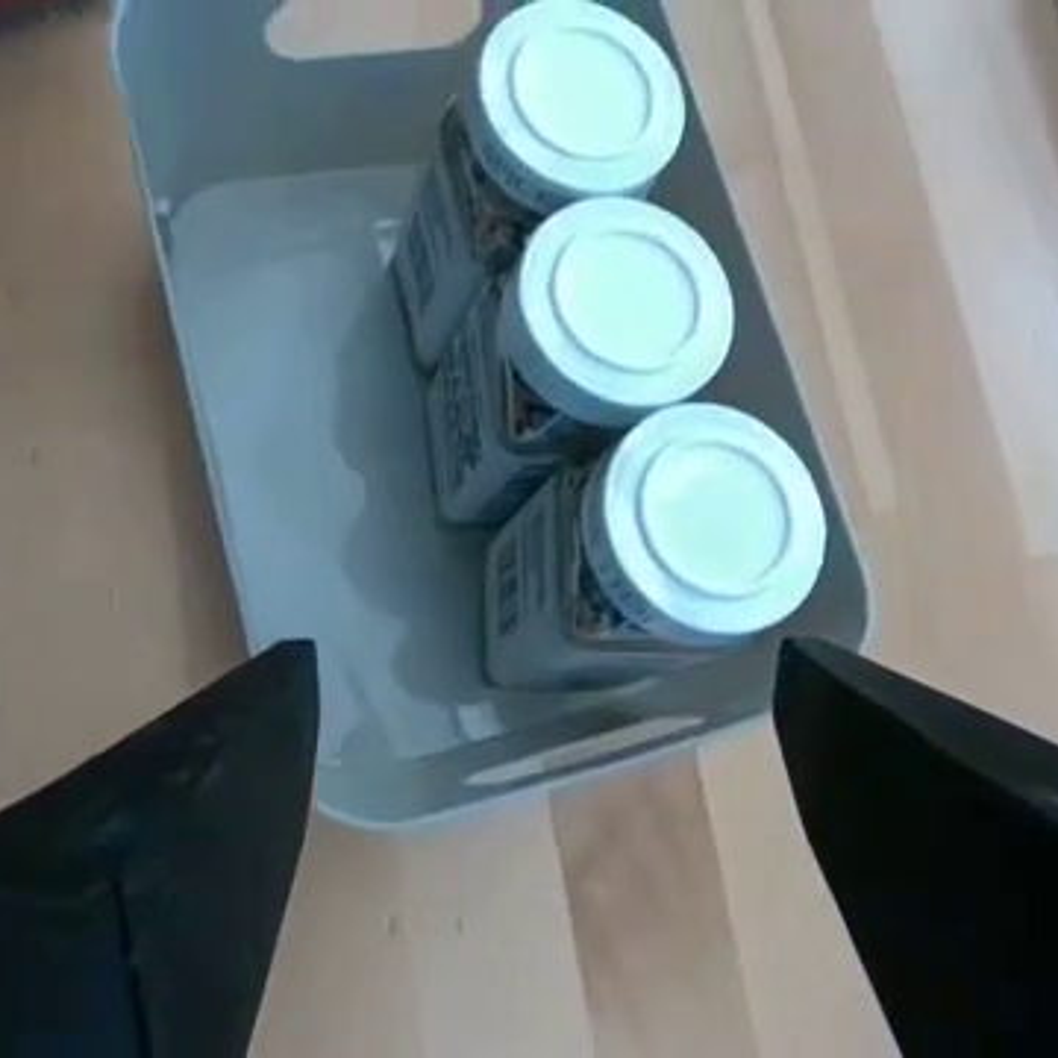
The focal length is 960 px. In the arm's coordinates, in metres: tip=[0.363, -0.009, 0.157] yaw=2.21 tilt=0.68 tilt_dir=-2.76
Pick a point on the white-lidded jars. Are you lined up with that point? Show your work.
White-lidded jars: at (630, 307)
Going straight down, the gripper lands at: (377, 766)
Error right in the image ≈ 0.032 m
Error up in the image ≈ 0.081 m
Image right, in the arm's axes = (cos(yaw), sin(yaw)) = (cos(2.21), sin(2.21)) = (-0.597, 0.803)
Image up, in the arm's axes = (-sin(yaw), cos(yaw)) = (-0.803, -0.597)
Move = error right × image right + error up × image up = 0.032 × (-0.597, 0.803) + 0.081 × (-0.803, -0.597) = (-0.084, -0.023) m
New position = tip + move = (0.363, -0.009) + (-0.084, -0.023) = (0.279, -0.032) m
Distance to move = √((-0.084)² + (-0.023)²) = 0.087 m
Lined up (within 0.02 m)? 0.087 ≥ 0.02, so no
